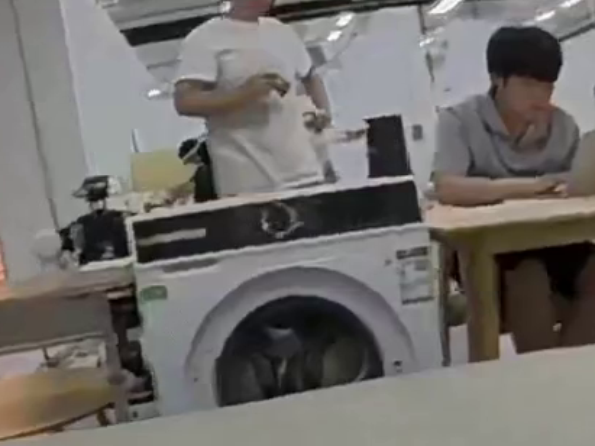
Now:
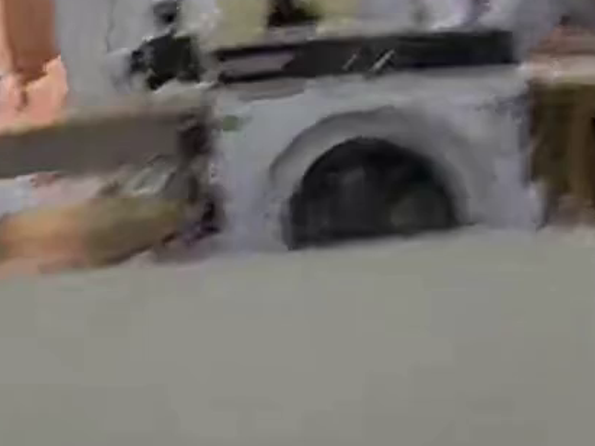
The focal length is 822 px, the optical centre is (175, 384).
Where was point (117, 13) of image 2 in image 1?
[49, 190]
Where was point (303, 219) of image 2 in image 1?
[229, 380]
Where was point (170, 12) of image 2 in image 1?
[98, 189]
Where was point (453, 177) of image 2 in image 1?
[373, 327]
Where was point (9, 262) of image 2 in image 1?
out of view
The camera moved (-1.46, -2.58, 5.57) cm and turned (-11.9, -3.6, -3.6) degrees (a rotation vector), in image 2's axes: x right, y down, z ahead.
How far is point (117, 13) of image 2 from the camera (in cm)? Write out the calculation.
Same point in image 1: (49, 190)
Lens distortion: too large to triangulate
Depth by eye: about 603.2 cm
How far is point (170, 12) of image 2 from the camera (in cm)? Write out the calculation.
Same point in image 1: (98, 189)
Lens distortion: too large to triangulate
Depth by eye: about 279.5 cm
